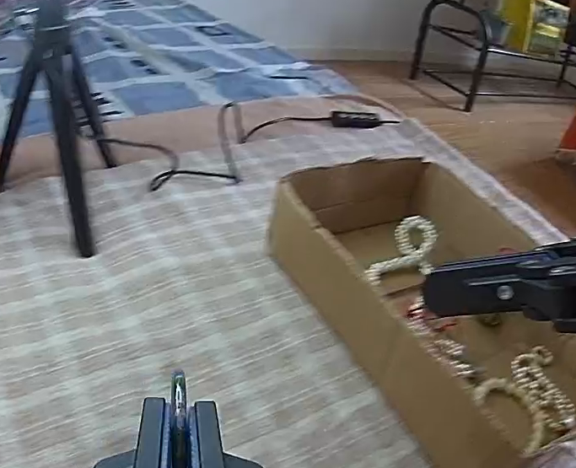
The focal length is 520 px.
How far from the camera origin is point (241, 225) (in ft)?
1.408

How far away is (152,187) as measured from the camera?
1.488 feet

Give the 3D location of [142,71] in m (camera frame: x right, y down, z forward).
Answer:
(-0.219, -0.260, 0.767)

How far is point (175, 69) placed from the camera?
78.0 cm

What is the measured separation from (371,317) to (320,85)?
23.08 inches

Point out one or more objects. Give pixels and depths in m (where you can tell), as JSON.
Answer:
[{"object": "cardboard box", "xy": [349, 291], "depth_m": 0.312}, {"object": "thin blue bangle", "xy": [175, 384]}]

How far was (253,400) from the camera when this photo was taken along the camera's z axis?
290mm

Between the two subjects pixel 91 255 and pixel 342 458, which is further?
pixel 91 255

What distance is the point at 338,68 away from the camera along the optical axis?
1978 millimetres

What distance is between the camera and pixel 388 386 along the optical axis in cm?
29.8

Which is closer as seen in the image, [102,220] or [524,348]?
[524,348]

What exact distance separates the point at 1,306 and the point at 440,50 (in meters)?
2.387

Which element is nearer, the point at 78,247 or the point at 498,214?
the point at 78,247

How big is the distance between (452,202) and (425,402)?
0.217m

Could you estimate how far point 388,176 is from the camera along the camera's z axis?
0.439m

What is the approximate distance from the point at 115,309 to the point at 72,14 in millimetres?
928

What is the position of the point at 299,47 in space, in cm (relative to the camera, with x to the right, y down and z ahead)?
(6.9, -72.7, 195.2)

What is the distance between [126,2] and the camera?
1.204 metres
